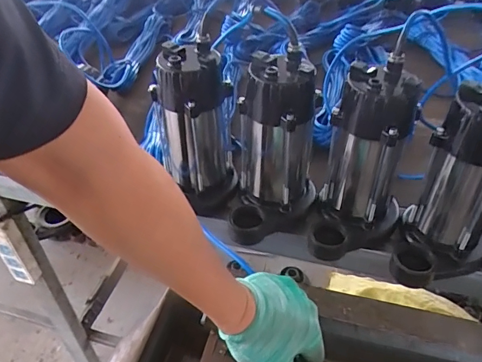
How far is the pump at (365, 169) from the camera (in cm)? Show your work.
Edge pixels: (390, 53), (352, 251)
Physical size ≈ 26.1 cm
Apparent size = √((390 − 352)² + (251 − 53)²) = 202 px
Focal length ≈ 430 px
Depth = focal length × physical size ÷ apparent size = 430 × 26.1 ÷ 202 = 55.6 cm
